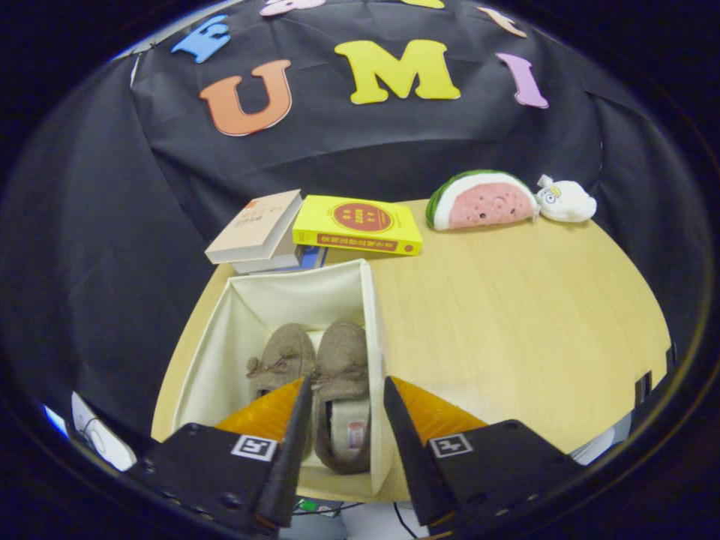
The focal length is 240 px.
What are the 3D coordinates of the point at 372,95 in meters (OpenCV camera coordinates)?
(0.045, -0.634, 0.565)

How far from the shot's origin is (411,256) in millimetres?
508

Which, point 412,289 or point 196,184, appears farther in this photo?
point 196,184

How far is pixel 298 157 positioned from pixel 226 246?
464 mm

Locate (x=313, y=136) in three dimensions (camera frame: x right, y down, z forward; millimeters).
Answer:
(-149, -504, 664)

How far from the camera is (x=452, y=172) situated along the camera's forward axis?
0.738m

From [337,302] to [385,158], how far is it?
63.2cm

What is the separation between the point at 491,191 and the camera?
1.563ft

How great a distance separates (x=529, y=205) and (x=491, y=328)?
410mm

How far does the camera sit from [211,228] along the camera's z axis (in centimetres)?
85.8

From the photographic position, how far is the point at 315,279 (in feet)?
0.939

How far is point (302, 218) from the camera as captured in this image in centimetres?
49.2

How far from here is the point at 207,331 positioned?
230 millimetres

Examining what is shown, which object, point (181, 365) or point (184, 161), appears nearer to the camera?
point (181, 365)

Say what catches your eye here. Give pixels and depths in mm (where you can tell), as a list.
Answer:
- watermelon-slice plush (481, 201): 486 mm
- small white plush (565, 201)
- yellow book (358, 225): 498 mm
- beige book (256, 225): 504 mm
- cream fabric storage box (241, 330): 296 mm

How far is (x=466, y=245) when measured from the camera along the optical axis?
51.1 centimetres

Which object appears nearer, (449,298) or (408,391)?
(408,391)

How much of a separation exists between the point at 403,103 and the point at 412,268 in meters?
0.616
